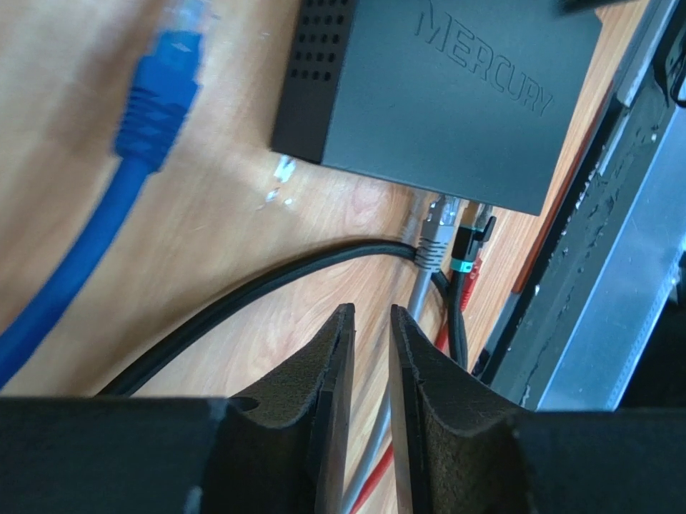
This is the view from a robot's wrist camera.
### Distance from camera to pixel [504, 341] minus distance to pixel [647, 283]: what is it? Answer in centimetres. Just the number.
-25.7

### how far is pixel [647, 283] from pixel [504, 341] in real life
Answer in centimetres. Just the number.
38.8

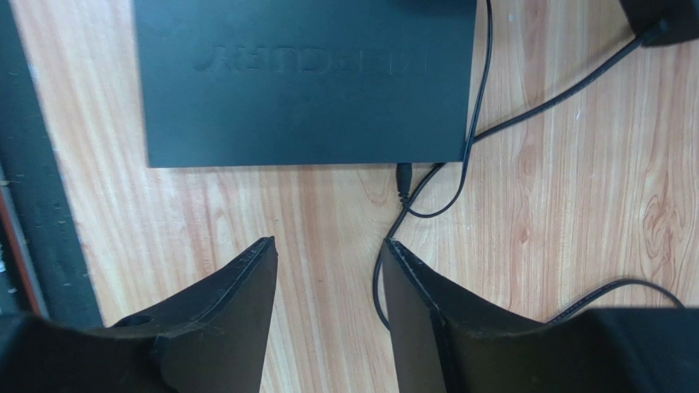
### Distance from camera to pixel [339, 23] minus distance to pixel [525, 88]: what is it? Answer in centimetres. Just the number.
-5.5

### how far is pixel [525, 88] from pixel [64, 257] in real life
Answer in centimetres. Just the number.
27.7

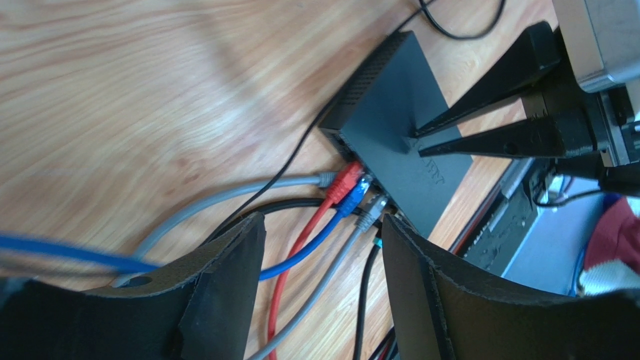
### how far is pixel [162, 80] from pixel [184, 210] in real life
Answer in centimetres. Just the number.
7.2

